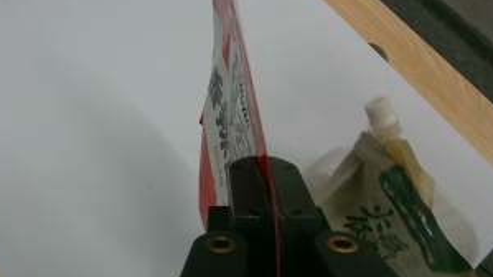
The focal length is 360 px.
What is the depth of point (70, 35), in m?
0.431
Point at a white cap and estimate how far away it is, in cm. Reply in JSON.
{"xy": [383, 117], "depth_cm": 24.2}
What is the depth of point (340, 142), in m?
0.408
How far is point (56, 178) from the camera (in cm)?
37.1
